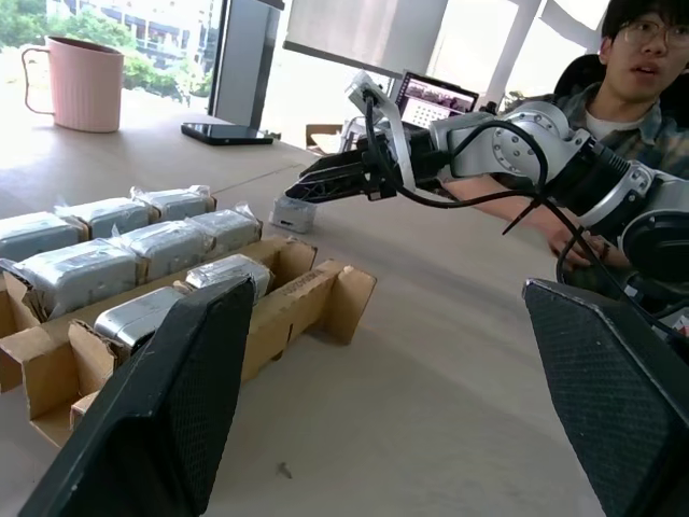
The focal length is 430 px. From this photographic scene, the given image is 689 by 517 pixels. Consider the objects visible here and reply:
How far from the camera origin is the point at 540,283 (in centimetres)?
9.5

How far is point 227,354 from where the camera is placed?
0.271ft

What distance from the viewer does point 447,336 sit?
12.26 inches

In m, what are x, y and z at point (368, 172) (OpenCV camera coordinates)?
(0.021, -0.077, 0.371)

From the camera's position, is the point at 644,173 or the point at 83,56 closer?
the point at 644,173

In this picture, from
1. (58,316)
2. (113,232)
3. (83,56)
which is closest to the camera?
(58,316)

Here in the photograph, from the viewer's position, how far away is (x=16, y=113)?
501 mm

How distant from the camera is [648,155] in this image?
0.837 metres

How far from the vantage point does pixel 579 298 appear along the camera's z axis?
7.9 centimetres

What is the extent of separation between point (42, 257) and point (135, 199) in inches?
3.34

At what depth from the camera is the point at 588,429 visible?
74mm

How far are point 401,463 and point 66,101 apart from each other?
53.6 cm

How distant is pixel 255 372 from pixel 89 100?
45.5 cm

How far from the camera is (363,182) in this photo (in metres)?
0.378

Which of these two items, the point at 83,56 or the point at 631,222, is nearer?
the point at 631,222

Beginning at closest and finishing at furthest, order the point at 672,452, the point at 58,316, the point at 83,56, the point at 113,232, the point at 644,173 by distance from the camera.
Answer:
1. the point at 672,452
2. the point at 58,316
3. the point at 113,232
4. the point at 644,173
5. the point at 83,56

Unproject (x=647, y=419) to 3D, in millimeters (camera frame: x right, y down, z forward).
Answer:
(44, 23, 61)

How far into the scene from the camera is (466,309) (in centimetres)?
35.6

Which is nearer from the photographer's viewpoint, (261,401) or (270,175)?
(261,401)

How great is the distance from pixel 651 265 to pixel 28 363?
40.3cm

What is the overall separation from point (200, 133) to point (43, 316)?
1.558 feet

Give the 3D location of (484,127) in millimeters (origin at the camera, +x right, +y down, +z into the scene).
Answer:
(112, -107, 338)

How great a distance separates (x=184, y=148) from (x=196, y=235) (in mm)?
347
